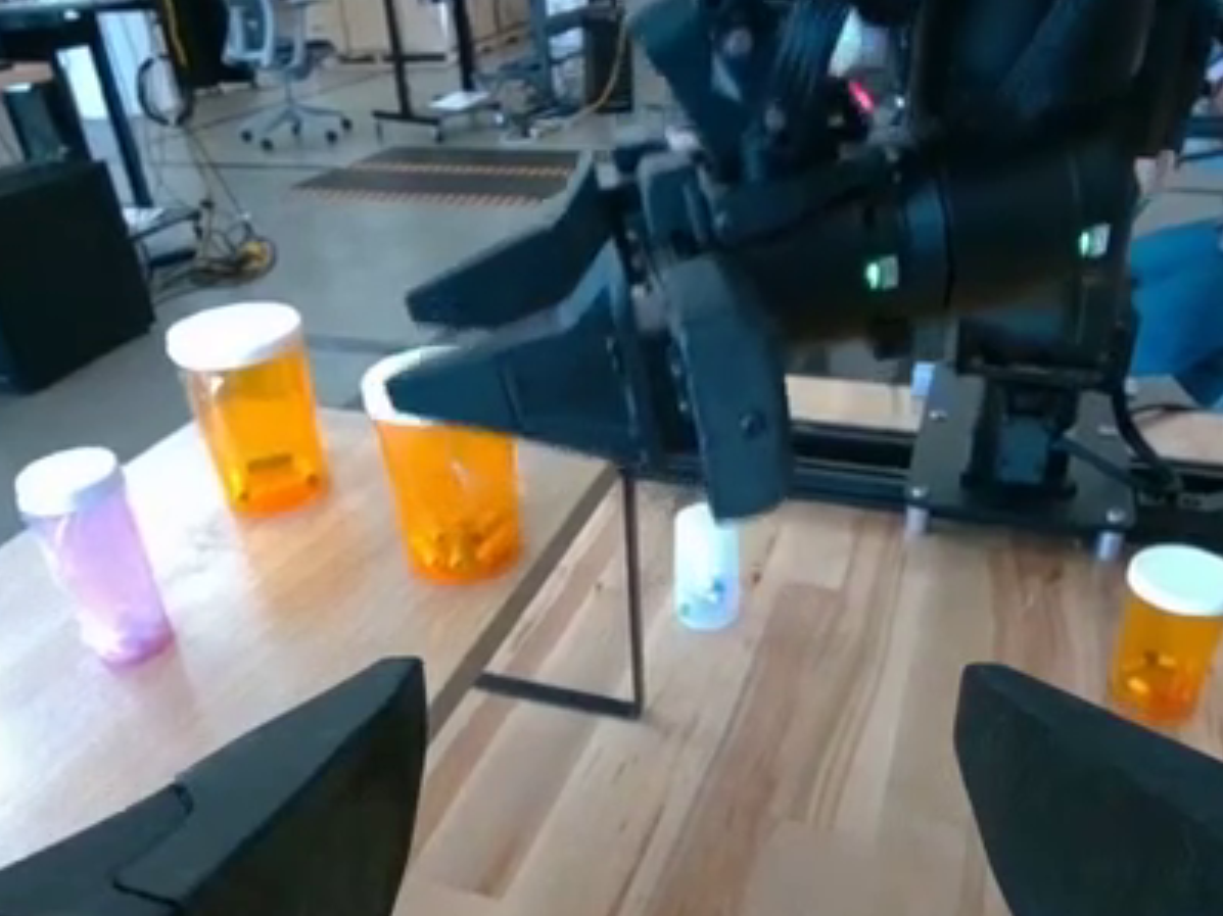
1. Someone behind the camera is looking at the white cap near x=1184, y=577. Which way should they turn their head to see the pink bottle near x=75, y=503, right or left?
Left
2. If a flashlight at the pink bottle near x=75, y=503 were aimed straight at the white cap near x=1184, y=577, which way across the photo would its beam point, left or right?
Right
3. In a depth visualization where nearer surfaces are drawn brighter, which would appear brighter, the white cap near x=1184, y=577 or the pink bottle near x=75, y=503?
The pink bottle
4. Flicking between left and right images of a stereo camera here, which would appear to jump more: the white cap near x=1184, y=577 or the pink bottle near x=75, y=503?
The pink bottle
